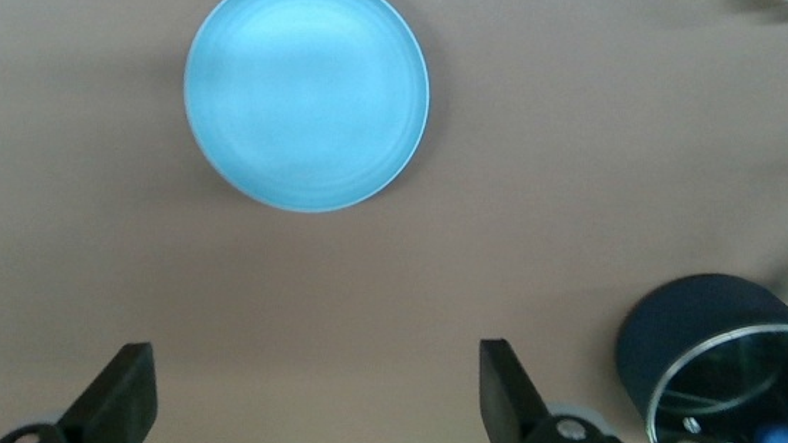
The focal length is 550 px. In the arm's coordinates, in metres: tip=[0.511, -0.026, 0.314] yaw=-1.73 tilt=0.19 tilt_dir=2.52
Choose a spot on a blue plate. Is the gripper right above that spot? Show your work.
Blue plate: at (305, 77)
Where the gripper would land: (370, 112)
Error right in the picture ≈ -0.054 m
Error up in the picture ≈ 0.030 m
Picture right, in the arm's axes = (cos(yaw), sin(yaw)) = (cos(-1.73), sin(-1.73)) = (-0.159, -0.987)
Picture up, in the arm's axes = (-sin(yaw), cos(yaw)) = (0.987, -0.159)
Move = error right * picture right + error up * picture up = -0.054 * (-0.159, -0.987) + 0.030 * (0.987, -0.159) = (0.038, 0.049) m
Goal = tip + move = (0.511, -0.026) + (0.038, 0.049) = (0.549, 0.023) m
Length of the move = sqrt(0.038^2 + 0.049^2) = 0.062 m
Lined up (within 0.02 m)? 0.062 >= 0.02, so no
